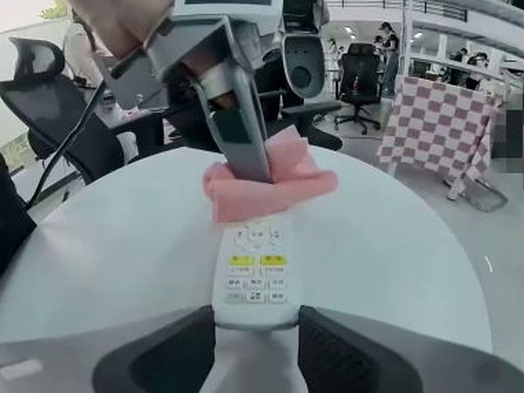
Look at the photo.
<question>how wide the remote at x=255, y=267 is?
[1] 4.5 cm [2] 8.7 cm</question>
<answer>1</answer>
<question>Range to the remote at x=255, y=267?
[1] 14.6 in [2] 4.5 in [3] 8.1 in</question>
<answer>2</answer>
